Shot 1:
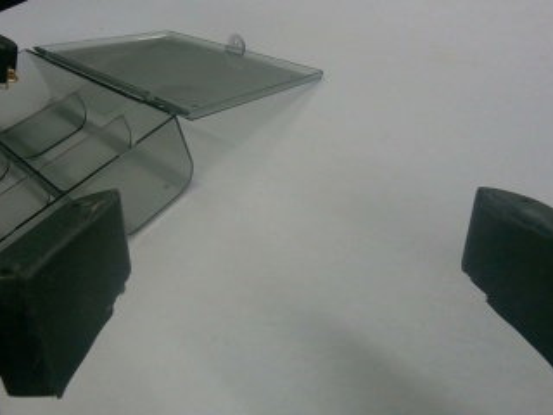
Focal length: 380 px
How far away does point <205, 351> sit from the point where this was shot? 14.9cm
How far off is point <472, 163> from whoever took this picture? 19.7cm
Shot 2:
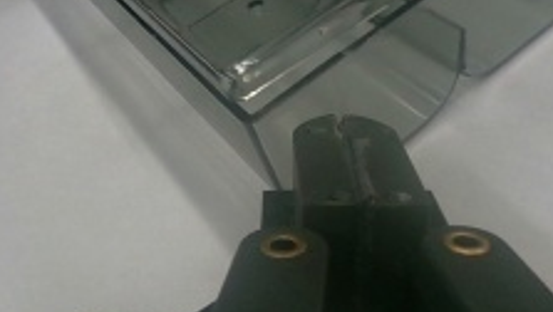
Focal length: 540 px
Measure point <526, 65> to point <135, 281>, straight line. 12.5cm
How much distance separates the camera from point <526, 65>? 15.4cm
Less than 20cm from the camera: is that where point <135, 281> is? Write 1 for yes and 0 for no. 1
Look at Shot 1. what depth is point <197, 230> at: 19.2cm
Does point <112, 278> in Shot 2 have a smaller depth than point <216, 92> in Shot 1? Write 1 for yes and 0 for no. 1
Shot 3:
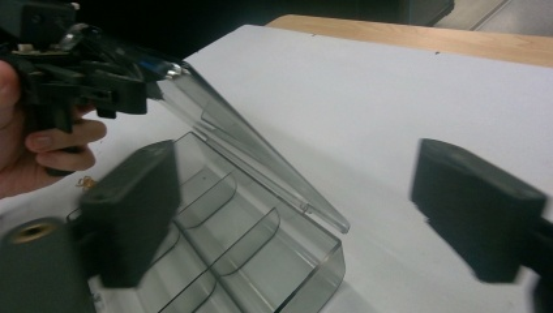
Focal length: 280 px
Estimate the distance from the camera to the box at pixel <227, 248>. 21.6cm
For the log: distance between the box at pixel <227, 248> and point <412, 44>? 37.3cm
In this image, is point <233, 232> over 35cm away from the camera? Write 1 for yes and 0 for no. 0
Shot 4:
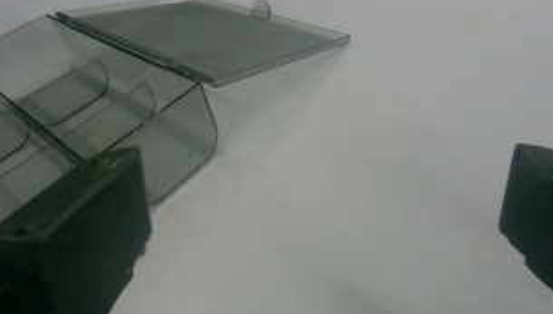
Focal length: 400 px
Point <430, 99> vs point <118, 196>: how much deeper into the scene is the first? 14.6cm
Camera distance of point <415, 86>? 23.3cm
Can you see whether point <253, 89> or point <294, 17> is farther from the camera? point <294, 17>
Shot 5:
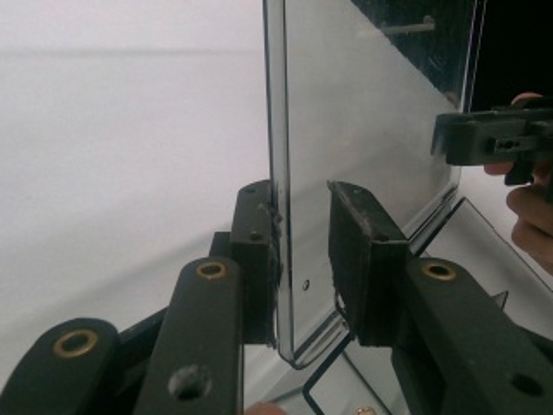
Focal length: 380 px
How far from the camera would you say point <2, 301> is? 11.3cm
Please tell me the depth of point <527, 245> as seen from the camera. 27.5cm
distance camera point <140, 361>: 6.6cm
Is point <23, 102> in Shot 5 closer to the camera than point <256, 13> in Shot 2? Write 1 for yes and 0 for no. 1
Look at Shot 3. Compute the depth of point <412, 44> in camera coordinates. 39.9cm
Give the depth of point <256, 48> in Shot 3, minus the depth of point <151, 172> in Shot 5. 31.3cm
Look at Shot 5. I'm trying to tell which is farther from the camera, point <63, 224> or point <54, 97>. point <54, 97>
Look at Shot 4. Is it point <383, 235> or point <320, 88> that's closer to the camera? point <383, 235>
